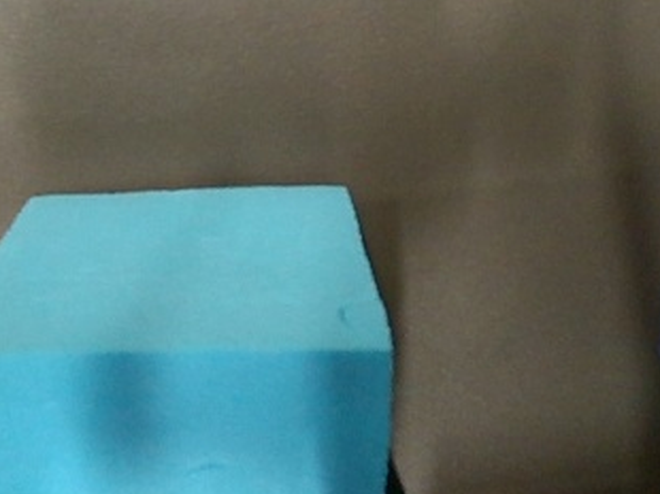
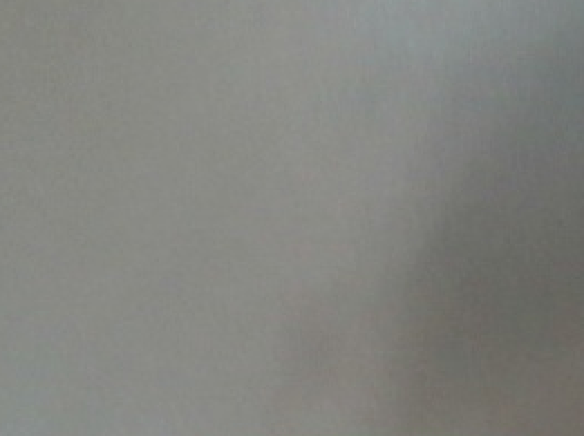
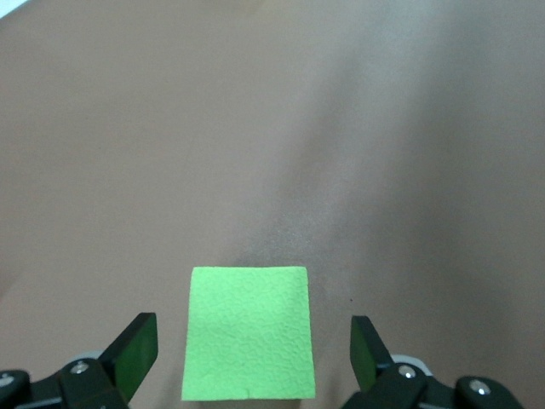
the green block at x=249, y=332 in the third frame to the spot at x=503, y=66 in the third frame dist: 35.6 cm
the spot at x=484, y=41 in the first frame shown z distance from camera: 15.4 cm
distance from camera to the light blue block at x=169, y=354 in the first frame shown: 10.5 cm
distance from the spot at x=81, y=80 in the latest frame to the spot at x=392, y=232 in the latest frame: 30.9 cm
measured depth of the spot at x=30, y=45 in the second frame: 36.6 cm
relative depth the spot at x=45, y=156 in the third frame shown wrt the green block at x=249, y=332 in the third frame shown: 11.2 cm
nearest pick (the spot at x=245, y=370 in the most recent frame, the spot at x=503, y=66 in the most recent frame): the spot at x=245, y=370 in the most recent frame
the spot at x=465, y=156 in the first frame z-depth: 16.3 cm
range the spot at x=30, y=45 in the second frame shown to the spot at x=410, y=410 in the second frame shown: 20.8 cm
